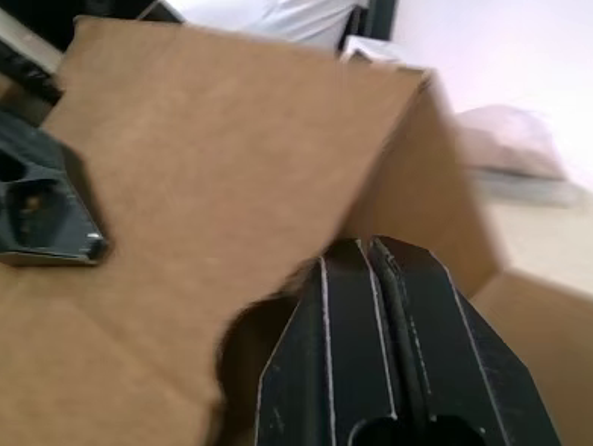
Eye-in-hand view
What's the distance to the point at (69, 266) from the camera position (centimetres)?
11.6
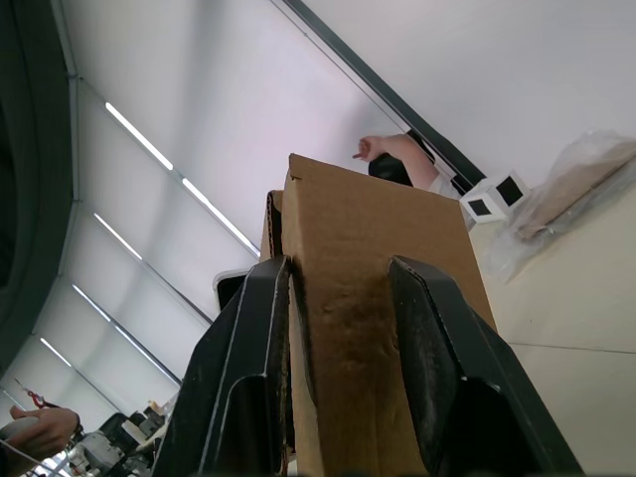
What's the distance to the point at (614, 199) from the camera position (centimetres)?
51.1
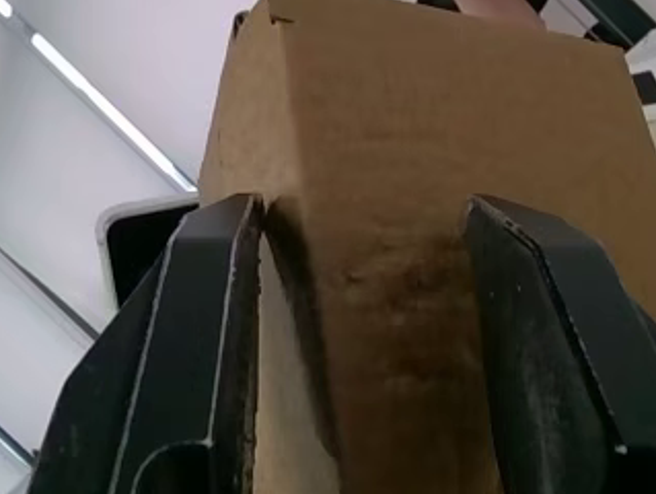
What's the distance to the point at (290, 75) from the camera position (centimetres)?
10.7
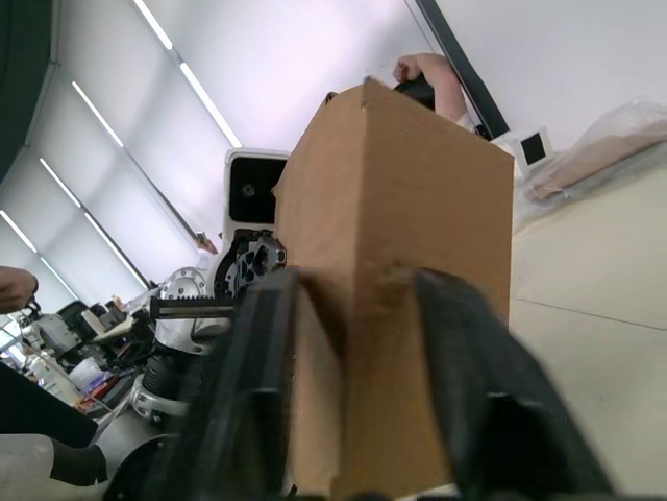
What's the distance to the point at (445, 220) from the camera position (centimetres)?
11.1
